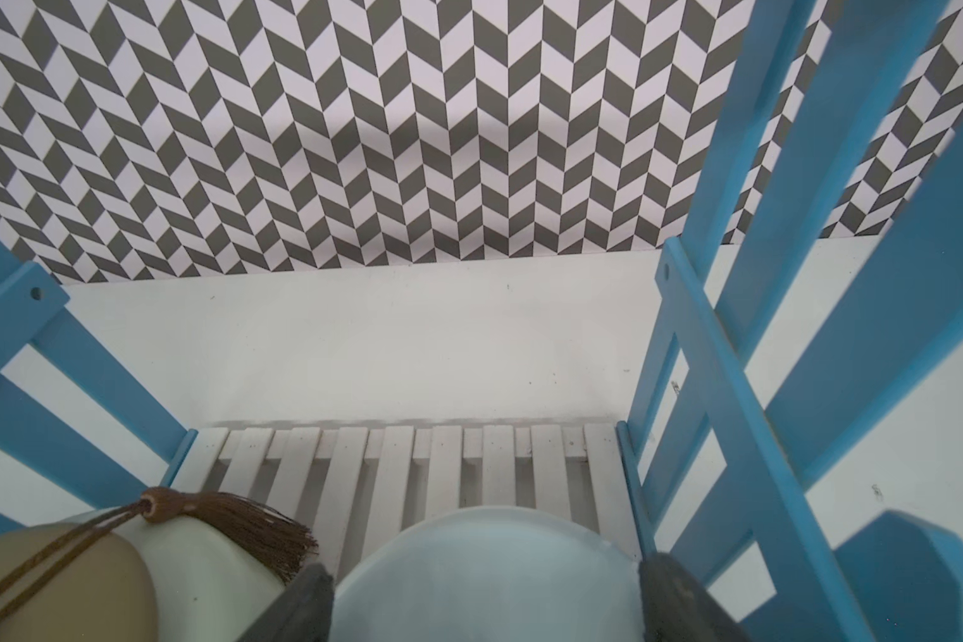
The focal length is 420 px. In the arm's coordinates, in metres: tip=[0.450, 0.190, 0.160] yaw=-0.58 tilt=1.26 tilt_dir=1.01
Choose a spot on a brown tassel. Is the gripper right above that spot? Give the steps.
Brown tassel: pixel (266, 534)
Going straight down, the gripper lands at: (484, 602)
Error right in the image ~ -0.085 m
Error up in the image ~ 0.034 m
Image right, in the arm's axes = (cos(yaw), sin(yaw)) = (cos(-0.58), sin(-0.58)) = (0.836, -0.548)
Image up, in the arm's axes = (-sin(yaw), cos(yaw)) = (0.548, 0.836)
Move = error right * image right + error up * image up = -0.085 * (0.836, -0.548) + 0.034 * (0.548, 0.836) = (-0.052, 0.075) m
Target = tip + move = (0.450, 0.190) + (-0.052, 0.075) = (0.398, 0.265) m
Length of the move = sqrt((-0.052)**2 + 0.075**2) = 0.091 m
Lined up (within 0.02 m)? 0.091 >= 0.02, so no
